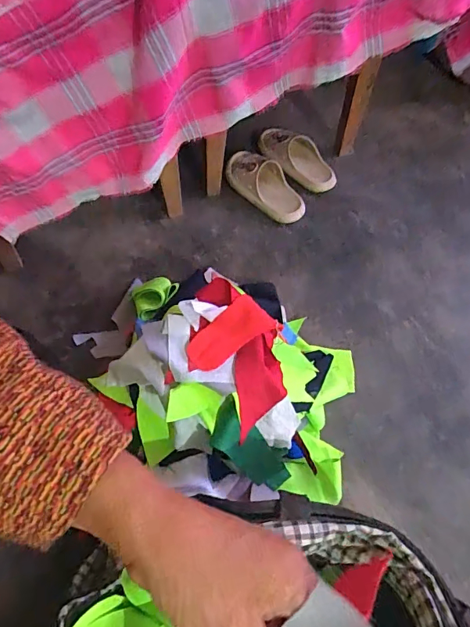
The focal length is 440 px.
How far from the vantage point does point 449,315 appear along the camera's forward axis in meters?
0.839

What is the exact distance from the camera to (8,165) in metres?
0.667

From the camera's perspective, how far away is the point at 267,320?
0.627 metres

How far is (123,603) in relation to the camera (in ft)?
1.588

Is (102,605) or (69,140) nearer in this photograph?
(102,605)

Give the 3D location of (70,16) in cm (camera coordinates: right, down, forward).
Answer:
(-21.4, -38.6, 55.0)

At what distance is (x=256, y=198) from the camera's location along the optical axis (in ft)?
3.192

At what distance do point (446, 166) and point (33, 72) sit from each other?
91.8cm

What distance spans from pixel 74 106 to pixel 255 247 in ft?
1.431

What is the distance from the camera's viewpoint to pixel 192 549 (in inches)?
8.20

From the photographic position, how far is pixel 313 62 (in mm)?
668

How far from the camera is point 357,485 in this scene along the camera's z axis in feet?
2.244

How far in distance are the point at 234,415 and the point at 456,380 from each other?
42.5cm

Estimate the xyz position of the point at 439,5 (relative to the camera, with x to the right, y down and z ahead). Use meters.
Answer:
(0.304, -0.458, 0.648)

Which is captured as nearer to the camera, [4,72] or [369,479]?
[4,72]

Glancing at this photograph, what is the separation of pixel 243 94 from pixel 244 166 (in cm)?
30.4

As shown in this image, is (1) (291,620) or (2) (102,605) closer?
(1) (291,620)

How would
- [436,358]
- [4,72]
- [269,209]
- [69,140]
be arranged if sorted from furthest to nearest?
[269,209] → [436,358] → [69,140] → [4,72]

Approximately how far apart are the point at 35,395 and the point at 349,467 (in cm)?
58.3

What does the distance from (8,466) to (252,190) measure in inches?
33.47

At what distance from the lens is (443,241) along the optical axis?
0.932m

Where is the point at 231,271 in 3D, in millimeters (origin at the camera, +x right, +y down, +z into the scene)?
(-7, -86, 899)

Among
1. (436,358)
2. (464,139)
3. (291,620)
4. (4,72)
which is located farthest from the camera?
(464,139)
